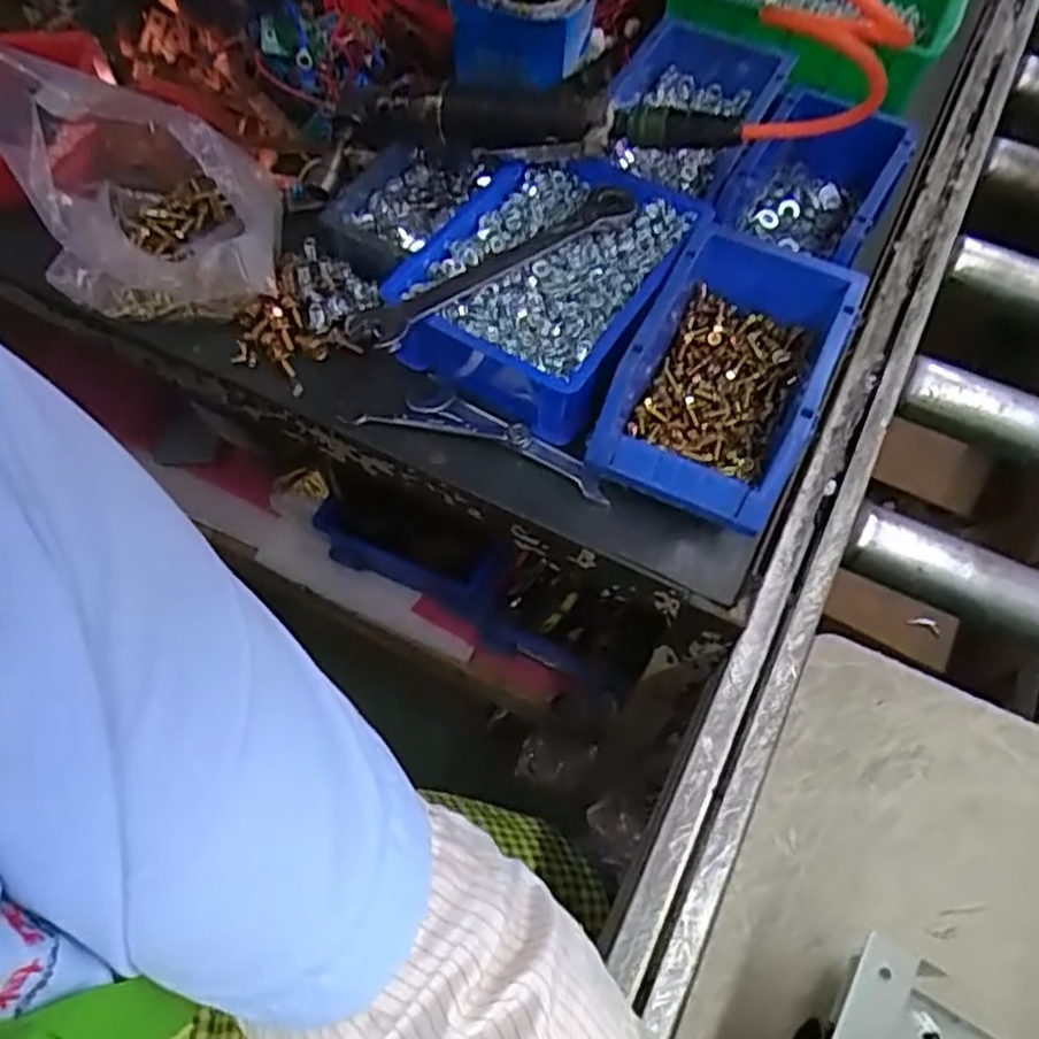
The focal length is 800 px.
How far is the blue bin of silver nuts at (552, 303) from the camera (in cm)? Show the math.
Edges: (606, 162), (467, 399)
Actual span ≈ 19.0 cm
Apparent span = √((606 − 467)² + (399 − 162)²) = 275 px
Distance = focal length × actual span ÷ apparent span = 800 × 19.0 ÷ 275 = 55.3 cm
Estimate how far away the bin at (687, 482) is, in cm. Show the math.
Edges: (774, 248), (673, 506)
Actual span ≈ 17.6 cm
Apparent span = √((774 − 673)² + (506 − 248)²) = 277 px
Distance = focal length × actual span ÷ apparent span = 800 × 17.6 ÷ 277 = 50.8 cm
